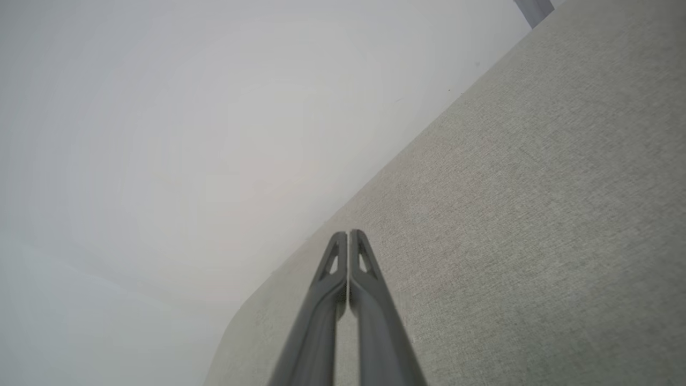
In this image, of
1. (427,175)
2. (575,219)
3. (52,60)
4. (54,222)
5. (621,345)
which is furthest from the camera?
(54,222)

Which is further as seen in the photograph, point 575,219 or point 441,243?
point 441,243

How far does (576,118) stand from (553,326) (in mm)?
155

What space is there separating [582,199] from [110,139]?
2.387 feet

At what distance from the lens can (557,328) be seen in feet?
0.468

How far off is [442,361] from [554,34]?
0.348m

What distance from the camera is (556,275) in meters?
0.156

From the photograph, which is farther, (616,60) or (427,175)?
(427,175)

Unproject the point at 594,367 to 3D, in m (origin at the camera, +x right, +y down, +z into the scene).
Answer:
(0.125, 0.087, 0.124)

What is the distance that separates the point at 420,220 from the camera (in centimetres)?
27.0

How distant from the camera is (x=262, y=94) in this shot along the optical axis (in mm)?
500

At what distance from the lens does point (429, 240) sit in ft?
0.809

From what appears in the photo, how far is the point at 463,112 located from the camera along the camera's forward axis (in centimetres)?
33.1

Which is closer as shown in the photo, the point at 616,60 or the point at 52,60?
the point at 616,60

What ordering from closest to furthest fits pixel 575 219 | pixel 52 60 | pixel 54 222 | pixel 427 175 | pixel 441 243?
pixel 575 219 → pixel 441 243 → pixel 427 175 → pixel 52 60 → pixel 54 222

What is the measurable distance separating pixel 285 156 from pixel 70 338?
804 millimetres

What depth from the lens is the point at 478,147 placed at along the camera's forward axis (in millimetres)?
267

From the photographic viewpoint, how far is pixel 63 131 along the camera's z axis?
502 millimetres

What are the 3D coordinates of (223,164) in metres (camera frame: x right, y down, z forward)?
(-0.251, -0.055, 0.556)

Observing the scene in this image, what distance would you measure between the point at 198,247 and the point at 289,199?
0.939ft

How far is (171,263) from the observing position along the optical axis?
70.0cm

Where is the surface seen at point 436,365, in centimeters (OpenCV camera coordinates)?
(6.6, 12.2, 18.3)

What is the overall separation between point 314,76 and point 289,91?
0.056 m
